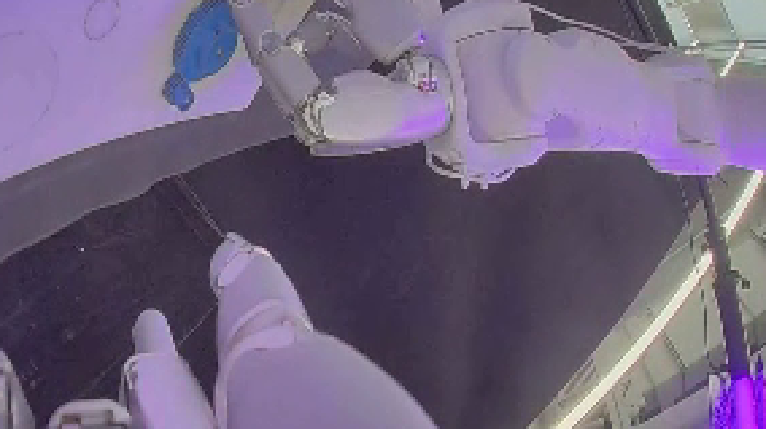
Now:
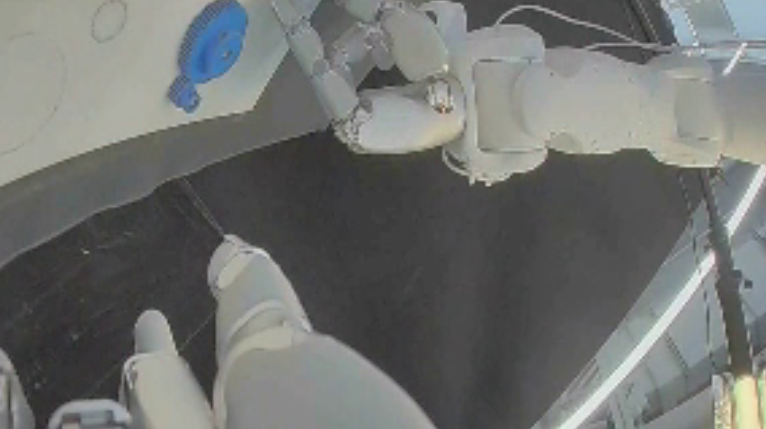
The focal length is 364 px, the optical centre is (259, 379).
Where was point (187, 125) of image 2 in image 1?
[183, 122]
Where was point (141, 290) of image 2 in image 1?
[138, 288]
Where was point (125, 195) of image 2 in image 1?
[119, 193]
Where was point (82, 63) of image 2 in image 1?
[74, 61]
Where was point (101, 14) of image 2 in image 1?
[93, 12]
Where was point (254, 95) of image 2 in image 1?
[249, 93]
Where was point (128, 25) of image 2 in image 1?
[121, 23]
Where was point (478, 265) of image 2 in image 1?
[475, 264]
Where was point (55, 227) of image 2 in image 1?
[49, 226]
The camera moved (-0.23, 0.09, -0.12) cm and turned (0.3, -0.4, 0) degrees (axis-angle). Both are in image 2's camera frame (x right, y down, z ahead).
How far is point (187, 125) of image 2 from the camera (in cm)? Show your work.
Match in image 1: (183, 122)
Lens distortion: too large to triangulate
Estimated depth ~ 32.7 cm
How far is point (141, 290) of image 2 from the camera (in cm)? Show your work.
Match in image 1: (138, 288)
Lens distortion: too large to triangulate
Estimated depth ~ 80.2 cm
